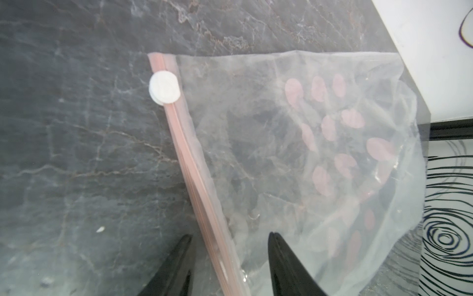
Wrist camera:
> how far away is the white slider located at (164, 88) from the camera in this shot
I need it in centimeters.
9.3 cm
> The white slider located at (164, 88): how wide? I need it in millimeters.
16 mm
